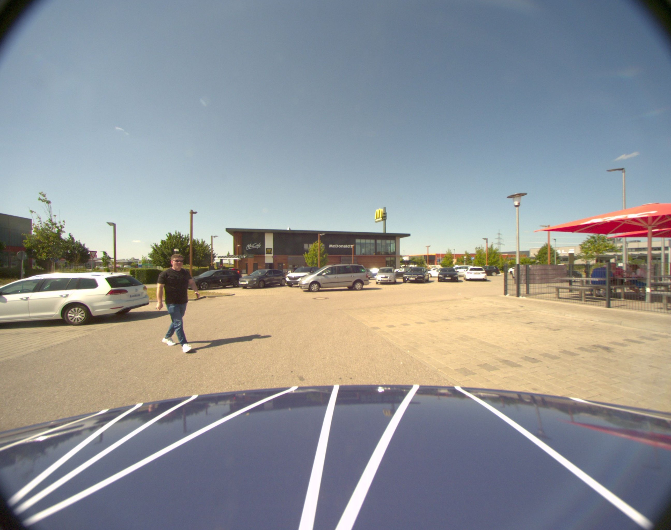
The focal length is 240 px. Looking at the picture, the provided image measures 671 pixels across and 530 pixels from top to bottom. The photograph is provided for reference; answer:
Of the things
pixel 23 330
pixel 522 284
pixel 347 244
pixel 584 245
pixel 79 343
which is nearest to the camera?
pixel 79 343

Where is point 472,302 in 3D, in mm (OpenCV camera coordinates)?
(5124, 1295, 8886)

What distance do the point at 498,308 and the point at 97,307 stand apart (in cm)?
1228

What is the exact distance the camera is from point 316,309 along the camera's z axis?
892 cm

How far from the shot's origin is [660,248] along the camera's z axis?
11641mm

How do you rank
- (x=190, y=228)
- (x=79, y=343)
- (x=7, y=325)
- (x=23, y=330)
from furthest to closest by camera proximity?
(x=190, y=228) > (x=23, y=330) > (x=7, y=325) > (x=79, y=343)

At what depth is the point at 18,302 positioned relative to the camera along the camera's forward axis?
6444mm

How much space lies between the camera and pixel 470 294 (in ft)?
40.9

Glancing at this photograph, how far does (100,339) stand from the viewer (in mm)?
5792

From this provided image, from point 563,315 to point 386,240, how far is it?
169ft

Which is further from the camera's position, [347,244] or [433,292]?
[347,244]

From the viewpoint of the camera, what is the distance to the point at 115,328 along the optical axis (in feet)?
22.8

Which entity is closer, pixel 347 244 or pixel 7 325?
pixel 7 325

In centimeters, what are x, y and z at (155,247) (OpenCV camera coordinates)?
(-2363, -259, 3075)

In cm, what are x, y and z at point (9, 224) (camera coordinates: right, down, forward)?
(-6370, -847, 4592)

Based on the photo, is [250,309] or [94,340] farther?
[250,309]

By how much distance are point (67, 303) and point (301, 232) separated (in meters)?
44.2

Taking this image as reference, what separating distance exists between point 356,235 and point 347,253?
15.6 feet

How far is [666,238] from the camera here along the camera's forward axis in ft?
34.5

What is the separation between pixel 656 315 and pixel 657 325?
1.50m

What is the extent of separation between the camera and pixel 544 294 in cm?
1160

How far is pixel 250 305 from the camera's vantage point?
10.2 metres

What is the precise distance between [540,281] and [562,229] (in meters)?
2.82
